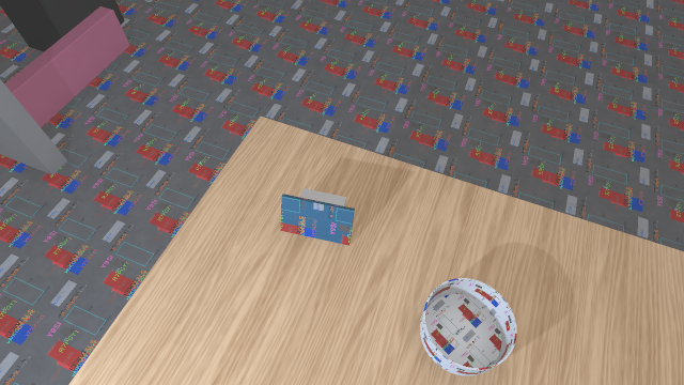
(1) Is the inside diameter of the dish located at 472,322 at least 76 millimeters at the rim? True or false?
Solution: True.
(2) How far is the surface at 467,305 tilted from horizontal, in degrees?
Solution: 0 deg.
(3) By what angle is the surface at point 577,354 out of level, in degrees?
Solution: 0 deg.
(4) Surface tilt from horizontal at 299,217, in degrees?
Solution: 65 deg.
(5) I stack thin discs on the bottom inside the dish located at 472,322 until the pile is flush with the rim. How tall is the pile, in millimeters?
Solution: 53 millimeters.
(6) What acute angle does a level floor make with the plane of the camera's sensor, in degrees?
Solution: 34 deg.
